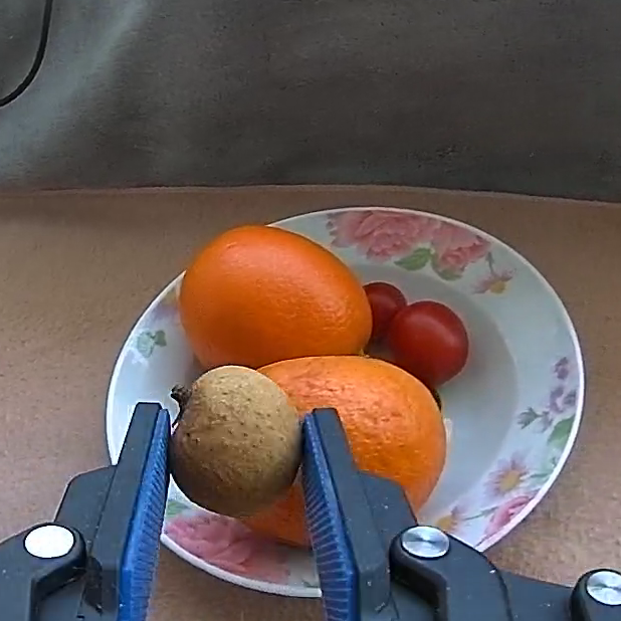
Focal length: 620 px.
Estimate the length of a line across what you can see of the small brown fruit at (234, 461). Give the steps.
Actual size ≈ 2.9 cm
Opposite edges: (232, 515), (239, 367)
Size in pixels = √((239 − 232)² + (515 − 367)²) = 148 px
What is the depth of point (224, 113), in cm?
30.5
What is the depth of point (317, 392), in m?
0.162
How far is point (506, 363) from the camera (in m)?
0.217
